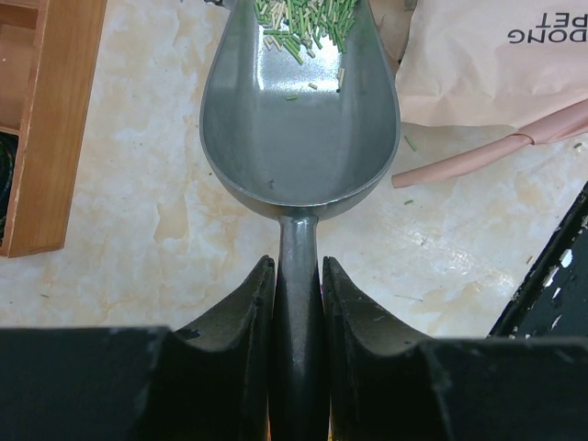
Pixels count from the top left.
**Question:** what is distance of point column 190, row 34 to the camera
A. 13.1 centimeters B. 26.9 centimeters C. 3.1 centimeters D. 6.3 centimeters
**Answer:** B

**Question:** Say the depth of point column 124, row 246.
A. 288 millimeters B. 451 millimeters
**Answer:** A

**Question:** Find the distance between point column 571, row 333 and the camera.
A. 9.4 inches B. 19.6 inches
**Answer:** A

